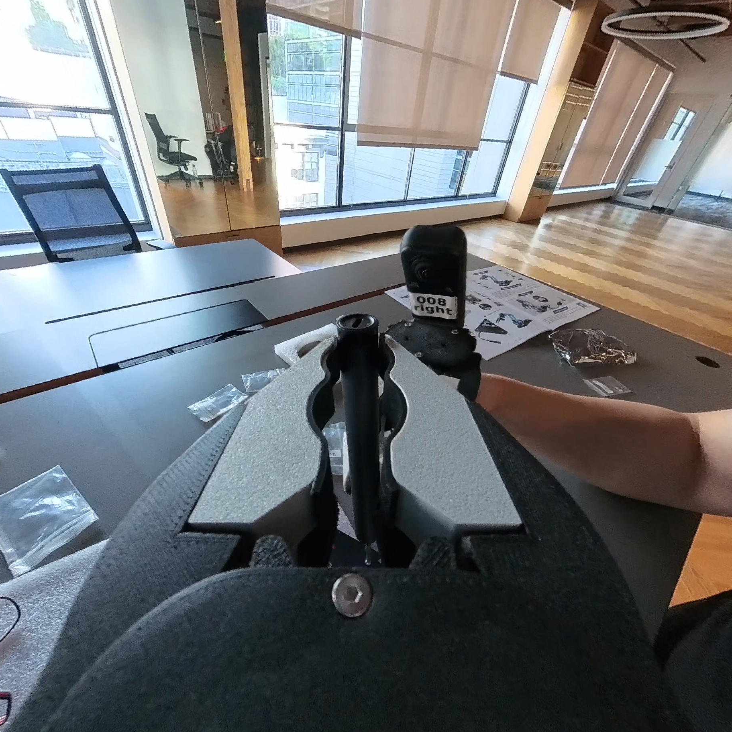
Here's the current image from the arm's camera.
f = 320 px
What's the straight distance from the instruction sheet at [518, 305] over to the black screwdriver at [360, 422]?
About 69.1 cm, straight-line.

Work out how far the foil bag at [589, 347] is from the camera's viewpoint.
Somewhere near 58.7 cm.

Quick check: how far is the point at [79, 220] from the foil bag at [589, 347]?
About 244.6 cm.

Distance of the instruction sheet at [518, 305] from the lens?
The instruction sheet at [518, 305] sits about 72.8 cm away.

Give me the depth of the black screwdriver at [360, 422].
About 15.1 cm from the camera.

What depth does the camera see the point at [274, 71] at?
About 296.7 cm from the camera.

